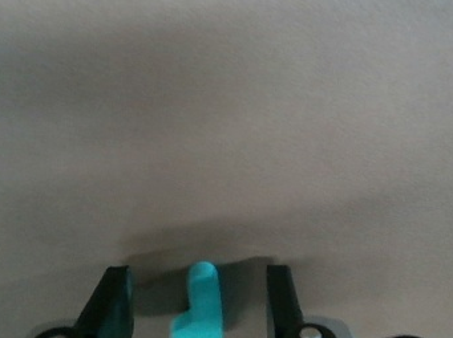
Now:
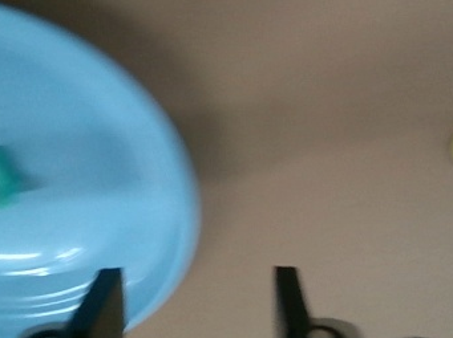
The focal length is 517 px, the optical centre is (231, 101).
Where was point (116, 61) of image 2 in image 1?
out of view
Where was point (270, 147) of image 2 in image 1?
out of view
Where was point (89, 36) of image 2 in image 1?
out of view
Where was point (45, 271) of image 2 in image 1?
out of view
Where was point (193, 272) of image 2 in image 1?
out of view
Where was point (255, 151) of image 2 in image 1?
out of view
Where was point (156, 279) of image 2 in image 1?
out of view
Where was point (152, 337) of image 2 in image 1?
out of view
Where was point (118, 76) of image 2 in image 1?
out of view
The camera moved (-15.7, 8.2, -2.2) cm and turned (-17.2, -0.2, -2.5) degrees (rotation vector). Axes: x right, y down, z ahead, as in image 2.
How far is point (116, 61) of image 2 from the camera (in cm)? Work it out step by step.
In image 1: out of view, so can't triangulate
Depth by eye ≈ 22.0 cm
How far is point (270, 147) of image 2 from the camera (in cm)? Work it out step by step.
In image 1: out of view, so can't triangulate
Depth by eye ≈ 24.4 cm
